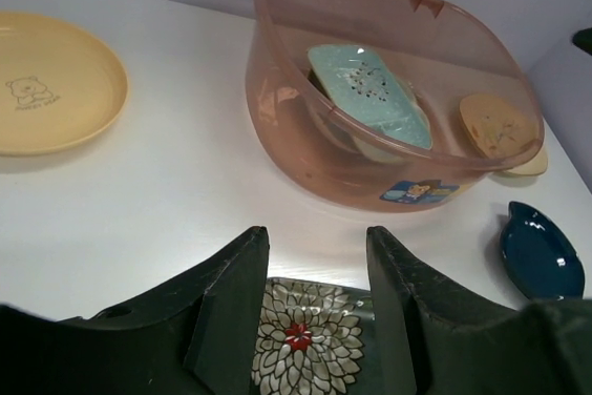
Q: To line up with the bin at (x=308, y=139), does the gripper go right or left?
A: Left
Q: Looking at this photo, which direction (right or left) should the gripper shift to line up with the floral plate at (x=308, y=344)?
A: Left
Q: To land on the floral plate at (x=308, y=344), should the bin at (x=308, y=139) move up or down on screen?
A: Down
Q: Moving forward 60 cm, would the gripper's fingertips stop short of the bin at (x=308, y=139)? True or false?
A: False
